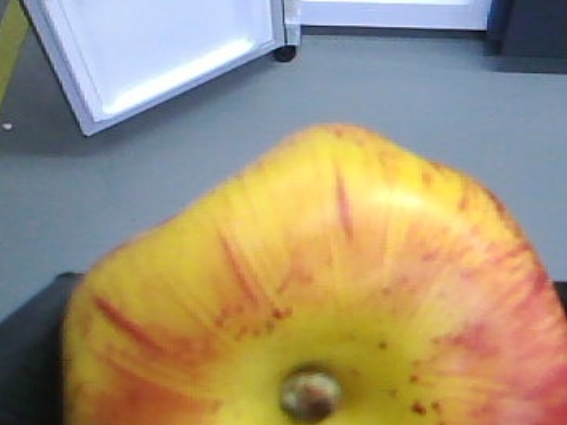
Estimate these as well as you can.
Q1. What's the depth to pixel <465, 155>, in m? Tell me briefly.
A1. It's about 1.30 m away.

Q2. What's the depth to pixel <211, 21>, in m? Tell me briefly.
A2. It's about 1.24 m away.

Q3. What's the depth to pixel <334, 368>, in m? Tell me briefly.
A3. It's about 0.10 m away.

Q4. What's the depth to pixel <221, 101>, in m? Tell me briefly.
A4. It's about 1.38 m away.

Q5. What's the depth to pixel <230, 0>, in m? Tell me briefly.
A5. It's about 1.23 m away.

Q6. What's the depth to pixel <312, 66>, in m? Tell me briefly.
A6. It's about 1.41 m away.

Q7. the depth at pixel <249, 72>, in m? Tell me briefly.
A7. That's 1.41 m.

